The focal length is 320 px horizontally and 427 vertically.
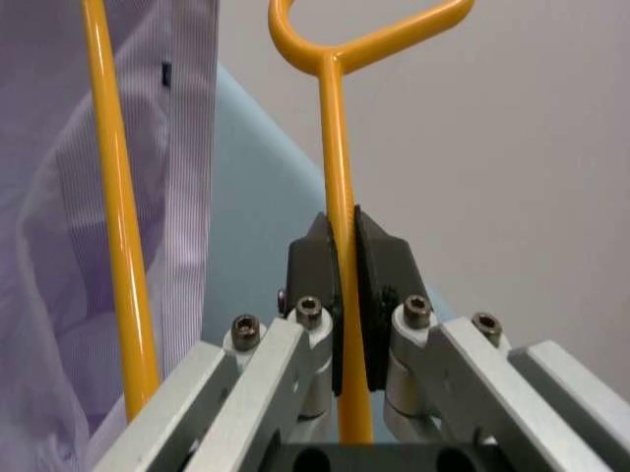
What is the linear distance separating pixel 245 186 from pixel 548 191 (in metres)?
0.618

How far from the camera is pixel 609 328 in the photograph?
59.6 centimetres

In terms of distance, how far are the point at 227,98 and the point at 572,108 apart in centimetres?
72.1

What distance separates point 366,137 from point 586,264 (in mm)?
466

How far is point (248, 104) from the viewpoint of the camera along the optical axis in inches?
29.52

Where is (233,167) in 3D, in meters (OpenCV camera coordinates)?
(-0.171, -0.115, 0.709)

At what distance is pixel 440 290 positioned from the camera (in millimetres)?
658

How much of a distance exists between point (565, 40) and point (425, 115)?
28.4 centimetres

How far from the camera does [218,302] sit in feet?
2.284

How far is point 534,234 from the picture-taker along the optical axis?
0.629 meters

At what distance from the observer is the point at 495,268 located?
2.100 ft

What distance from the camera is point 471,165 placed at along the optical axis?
659 mm

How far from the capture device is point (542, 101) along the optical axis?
63.6 cm

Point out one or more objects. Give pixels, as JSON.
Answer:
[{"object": "orange hanger", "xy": [332, 147]}]

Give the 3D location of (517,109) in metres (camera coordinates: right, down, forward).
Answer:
(0.419, -0.194, 0.644)
